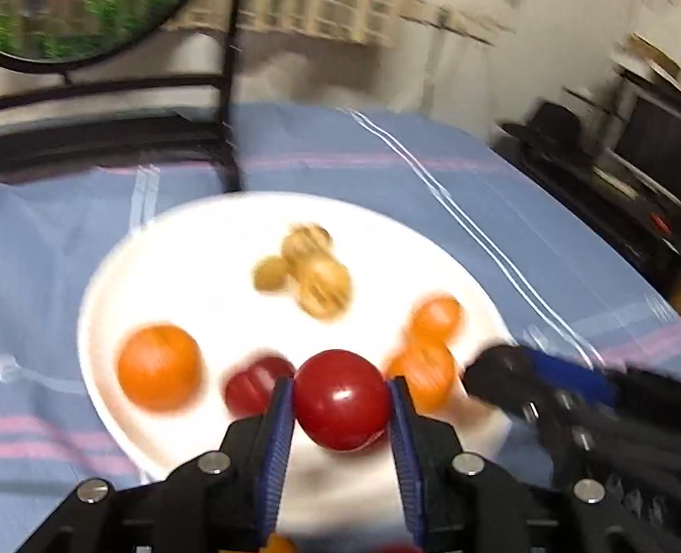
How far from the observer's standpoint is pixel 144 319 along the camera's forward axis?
0.226 meters

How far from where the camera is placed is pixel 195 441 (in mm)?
177

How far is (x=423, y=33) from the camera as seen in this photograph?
3.339ft

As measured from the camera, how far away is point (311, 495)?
16.6cm

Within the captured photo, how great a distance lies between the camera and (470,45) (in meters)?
1.082

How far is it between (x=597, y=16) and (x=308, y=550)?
177.0cm

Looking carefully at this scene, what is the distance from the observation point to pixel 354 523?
136 mm

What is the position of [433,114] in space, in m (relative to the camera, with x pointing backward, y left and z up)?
(-1.188, -0.291, 0.512)

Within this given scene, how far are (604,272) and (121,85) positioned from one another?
545 mm

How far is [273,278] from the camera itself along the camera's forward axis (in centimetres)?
26.3

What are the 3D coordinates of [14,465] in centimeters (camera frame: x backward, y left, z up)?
(-13.7, 16.3, -9.3)

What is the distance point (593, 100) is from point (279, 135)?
4.520 feet

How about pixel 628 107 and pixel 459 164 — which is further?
pixel 628 107

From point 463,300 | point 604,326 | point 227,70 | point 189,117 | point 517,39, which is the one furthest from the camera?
point 517,39

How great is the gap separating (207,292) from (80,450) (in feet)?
0.438

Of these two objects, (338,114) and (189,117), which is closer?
(189,117)

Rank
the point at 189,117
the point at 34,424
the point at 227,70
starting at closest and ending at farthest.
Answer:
the point at 34,424, the point at 227,70, the point at 189,117

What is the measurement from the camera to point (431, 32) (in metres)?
1.023

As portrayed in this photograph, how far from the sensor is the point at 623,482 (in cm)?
7.6

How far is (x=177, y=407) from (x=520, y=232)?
0.373 metres

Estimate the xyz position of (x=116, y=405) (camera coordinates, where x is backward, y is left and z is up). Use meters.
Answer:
(-0.162, 0.104, -0.060)

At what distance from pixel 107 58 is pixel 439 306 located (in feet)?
1.207

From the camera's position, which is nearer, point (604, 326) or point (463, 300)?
point (463, 300)
